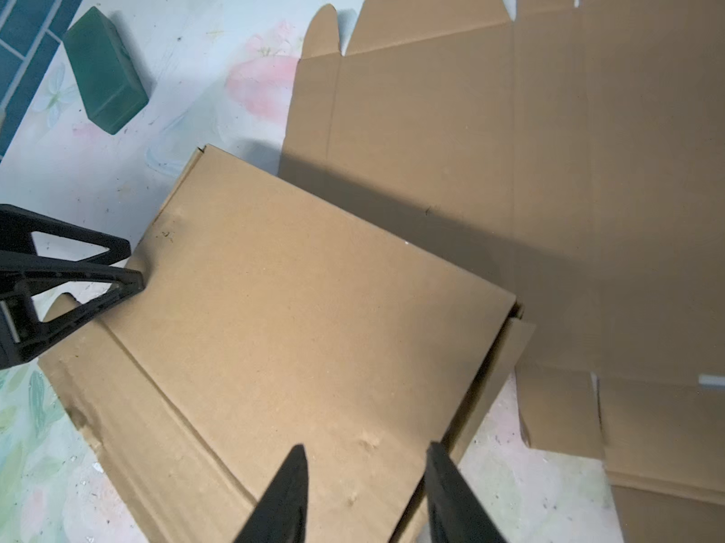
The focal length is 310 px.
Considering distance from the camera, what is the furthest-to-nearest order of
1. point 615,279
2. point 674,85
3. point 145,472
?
point 674,85 → point 615,279 → point 145,472

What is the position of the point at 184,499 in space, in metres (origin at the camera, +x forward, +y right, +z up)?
(0.171, -0.103, -0.123)

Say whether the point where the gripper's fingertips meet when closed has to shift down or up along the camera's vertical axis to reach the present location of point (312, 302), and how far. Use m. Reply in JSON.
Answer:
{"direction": "up", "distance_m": 0.035}

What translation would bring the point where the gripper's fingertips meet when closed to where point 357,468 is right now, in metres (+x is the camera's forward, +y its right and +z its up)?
(0.063, -0.001, -0.042)

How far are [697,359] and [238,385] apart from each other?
0.28 m

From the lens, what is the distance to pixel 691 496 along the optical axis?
6.41 inches

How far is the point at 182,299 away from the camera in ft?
0.73

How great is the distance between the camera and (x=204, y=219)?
0.24 meters

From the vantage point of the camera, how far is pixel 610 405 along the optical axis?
0.18m

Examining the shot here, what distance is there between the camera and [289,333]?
190 millimetres

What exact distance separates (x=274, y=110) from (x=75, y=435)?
14.57 inches

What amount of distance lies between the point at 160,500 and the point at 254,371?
0.09m

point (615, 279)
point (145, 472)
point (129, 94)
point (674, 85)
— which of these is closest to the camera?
point (145, 472)

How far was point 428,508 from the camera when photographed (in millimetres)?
84

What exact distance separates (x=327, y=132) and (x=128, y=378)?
0.829 feet

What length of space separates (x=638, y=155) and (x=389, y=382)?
23.1cm

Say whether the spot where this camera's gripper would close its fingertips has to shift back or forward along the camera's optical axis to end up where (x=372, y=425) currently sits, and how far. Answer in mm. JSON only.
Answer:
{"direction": "forward", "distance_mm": 68}

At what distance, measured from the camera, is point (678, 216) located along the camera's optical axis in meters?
0.20

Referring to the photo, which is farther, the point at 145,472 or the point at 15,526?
the point at 15,526

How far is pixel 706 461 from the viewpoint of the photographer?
0.545 ft

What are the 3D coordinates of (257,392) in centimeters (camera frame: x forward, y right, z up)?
(18.3, -6.3, -6.9)

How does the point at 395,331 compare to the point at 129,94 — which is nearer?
the point at 395,331

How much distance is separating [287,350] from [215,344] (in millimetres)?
55

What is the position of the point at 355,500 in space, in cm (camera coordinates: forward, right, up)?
(15.1, -0.4, -10.9)

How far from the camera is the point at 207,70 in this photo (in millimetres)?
384

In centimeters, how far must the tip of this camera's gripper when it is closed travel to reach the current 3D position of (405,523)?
8.4

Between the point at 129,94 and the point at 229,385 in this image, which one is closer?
the point at 229,385
